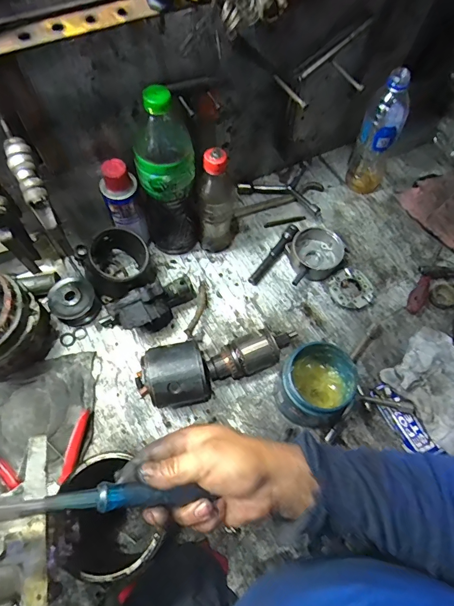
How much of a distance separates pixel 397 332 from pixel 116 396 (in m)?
0.436

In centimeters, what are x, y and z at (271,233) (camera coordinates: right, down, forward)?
(7.8, -12.1, 67.0)

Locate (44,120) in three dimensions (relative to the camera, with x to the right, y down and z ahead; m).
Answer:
(-0.204, -0.203, 0.427)

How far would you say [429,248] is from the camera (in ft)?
2.203

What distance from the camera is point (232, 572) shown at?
45.8 centimetres

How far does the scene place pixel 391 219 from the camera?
0.686 meters

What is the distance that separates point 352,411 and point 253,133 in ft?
1.484

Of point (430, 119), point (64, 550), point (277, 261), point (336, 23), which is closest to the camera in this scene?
point (64, 550)

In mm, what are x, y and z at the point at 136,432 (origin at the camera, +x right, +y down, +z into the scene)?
(-124, 177, 524)

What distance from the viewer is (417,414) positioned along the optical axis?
21.02 inches

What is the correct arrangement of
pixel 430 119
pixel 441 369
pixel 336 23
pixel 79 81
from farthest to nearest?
pixel 430 119 > pixel 441 369 > pixel 336 23 > pixel 79 81

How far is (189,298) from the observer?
0.609 meters

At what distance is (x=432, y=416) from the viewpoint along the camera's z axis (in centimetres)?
53.0

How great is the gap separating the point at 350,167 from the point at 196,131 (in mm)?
331

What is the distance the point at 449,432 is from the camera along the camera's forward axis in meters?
0.525

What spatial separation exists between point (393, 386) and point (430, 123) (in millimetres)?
574

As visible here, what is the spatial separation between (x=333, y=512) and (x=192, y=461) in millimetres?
133

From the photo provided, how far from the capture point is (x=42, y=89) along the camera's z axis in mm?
400

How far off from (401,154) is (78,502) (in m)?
0.789

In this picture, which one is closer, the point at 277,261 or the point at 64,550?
the point at 64,550

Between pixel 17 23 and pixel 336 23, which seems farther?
pixel 336 23

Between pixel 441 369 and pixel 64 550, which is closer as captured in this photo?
pixel 64 550

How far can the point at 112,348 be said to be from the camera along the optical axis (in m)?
0.574
